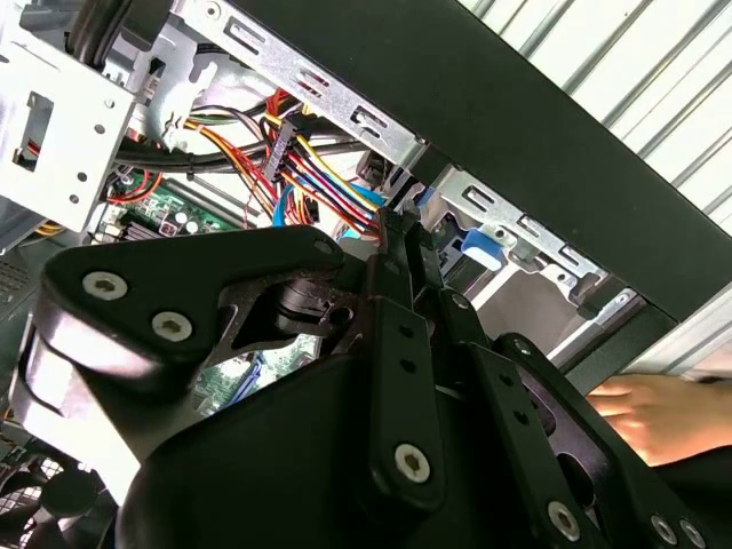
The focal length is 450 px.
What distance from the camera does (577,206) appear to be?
160 mm

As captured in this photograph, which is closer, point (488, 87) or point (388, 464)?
point (388, 464)

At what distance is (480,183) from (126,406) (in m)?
0.130

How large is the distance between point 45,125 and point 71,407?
12.9cm

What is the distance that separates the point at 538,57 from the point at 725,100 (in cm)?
13.9

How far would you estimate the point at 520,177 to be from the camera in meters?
0.154

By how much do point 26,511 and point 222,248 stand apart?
374 millimetres

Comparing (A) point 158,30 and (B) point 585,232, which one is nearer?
(A) point 158,30

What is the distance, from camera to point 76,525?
0.338m

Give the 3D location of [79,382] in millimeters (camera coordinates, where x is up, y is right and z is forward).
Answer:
(-17, -43, 67)

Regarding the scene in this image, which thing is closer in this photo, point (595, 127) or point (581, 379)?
point (595, 127)

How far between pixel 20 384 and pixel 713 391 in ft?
1.798

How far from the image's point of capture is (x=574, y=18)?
285 millimetres

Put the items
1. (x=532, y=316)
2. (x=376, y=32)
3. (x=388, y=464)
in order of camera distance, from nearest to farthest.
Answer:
(x=388, y=464), (x=376, y=32), (x=532, y=316)

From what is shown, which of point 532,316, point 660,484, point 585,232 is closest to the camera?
point 660,484

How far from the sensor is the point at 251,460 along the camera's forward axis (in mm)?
62

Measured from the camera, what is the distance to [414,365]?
0.279 feet

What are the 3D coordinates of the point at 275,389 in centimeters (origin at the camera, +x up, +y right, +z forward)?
(-1.9, -1.5, 7.5)

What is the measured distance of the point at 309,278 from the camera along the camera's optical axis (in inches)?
4.39

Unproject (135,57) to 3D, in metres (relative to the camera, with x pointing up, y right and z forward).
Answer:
(0.113, -0.121, 0.236)

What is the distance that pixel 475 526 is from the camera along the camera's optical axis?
0.068 meters

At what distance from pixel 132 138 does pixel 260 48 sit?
16.1cm

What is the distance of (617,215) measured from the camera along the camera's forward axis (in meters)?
0.162
